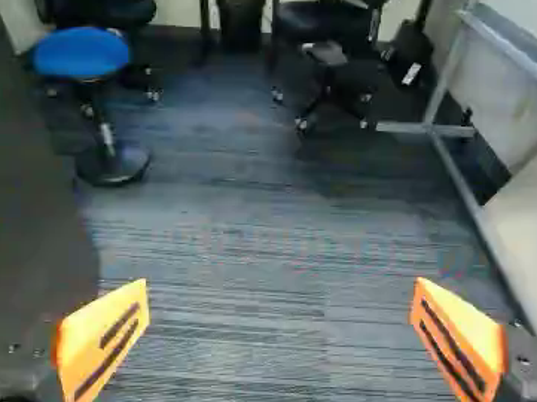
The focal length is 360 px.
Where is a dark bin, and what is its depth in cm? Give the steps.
Position in the image: (240, 6)
Edges: (220, 20), (261, 20)
Span in the image = 261 - 220 = 41 px
Real span ≈ 30.4 cm
Depth = focal length · real span / span in the image = 360 · 30.4 / 41 = 266.9 cm
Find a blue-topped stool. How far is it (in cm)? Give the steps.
Position in the image: (85, 58)
Edges: (75, 29), (106, 185)
Span in the image = √((106 - 75)² + (185 - 29)²) = 159 px
Real span ≈ 59.9 cm
Depth = focal length · real span / span in the image = 360 · 59.9 / 159 = 135.6 cm
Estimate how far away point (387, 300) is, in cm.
122.7
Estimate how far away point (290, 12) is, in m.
1.847
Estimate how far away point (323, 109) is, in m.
2.194
